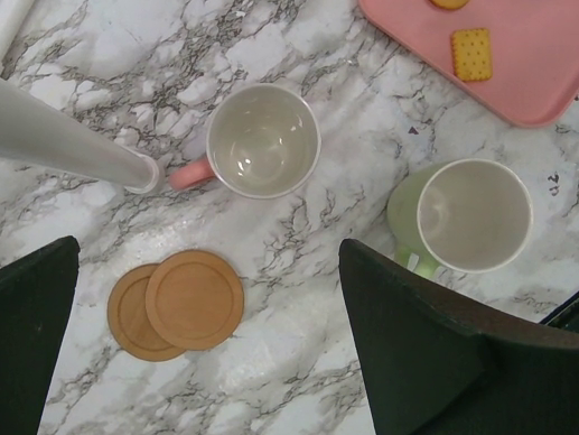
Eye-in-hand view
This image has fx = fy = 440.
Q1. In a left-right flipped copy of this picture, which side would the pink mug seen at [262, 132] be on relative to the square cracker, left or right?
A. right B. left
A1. A

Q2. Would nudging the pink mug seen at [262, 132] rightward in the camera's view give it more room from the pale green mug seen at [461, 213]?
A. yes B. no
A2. B

